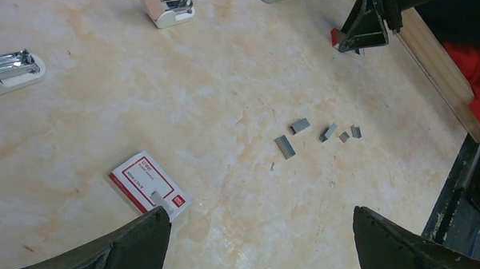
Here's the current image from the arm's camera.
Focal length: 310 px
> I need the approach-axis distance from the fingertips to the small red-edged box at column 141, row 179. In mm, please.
97 millimetres.
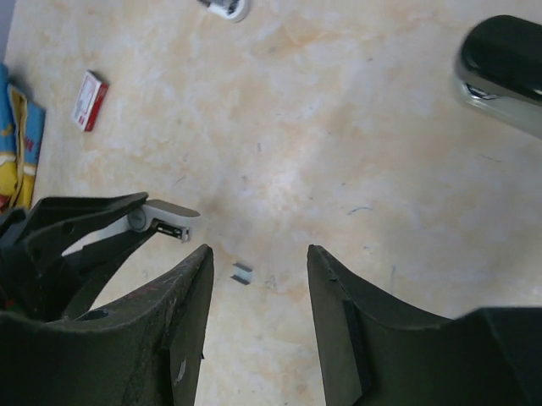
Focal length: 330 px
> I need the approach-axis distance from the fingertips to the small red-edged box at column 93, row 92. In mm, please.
291 millimetres.
